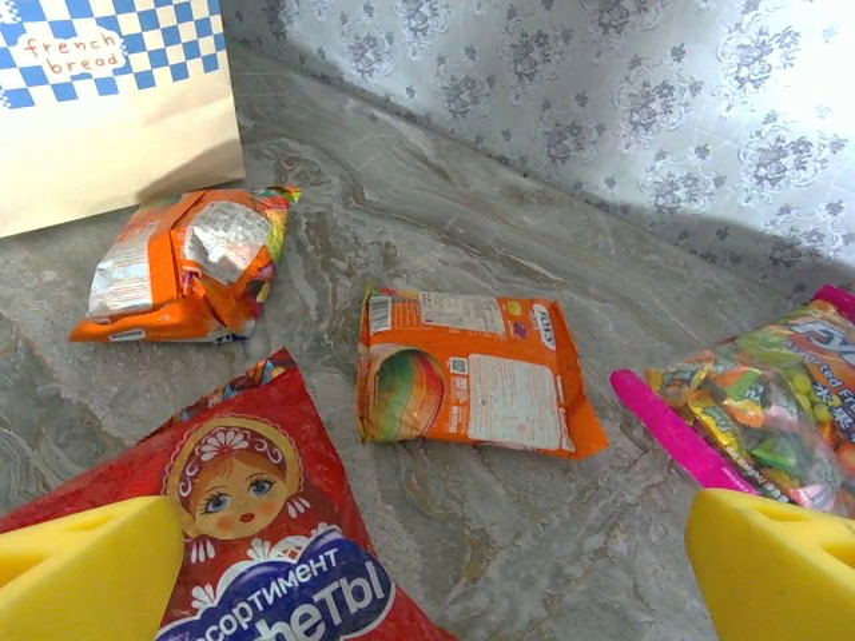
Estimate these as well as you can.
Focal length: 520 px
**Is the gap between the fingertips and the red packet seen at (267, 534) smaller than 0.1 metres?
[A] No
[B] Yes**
A

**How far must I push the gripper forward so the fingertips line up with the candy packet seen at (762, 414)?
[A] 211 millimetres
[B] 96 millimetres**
A

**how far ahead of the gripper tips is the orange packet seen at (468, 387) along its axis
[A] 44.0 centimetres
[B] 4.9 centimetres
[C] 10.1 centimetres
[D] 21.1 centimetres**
D

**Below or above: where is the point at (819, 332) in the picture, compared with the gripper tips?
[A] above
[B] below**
A

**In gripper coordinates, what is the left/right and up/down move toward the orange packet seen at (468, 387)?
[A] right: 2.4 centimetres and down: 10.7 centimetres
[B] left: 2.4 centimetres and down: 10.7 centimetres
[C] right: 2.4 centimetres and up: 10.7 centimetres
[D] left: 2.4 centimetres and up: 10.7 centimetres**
A

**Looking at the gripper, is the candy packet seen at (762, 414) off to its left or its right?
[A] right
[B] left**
A

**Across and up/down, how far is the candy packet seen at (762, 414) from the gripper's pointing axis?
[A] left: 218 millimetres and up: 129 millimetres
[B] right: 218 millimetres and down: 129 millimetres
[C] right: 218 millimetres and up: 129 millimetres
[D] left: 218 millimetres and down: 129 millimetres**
B

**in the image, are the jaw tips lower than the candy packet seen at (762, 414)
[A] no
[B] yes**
B

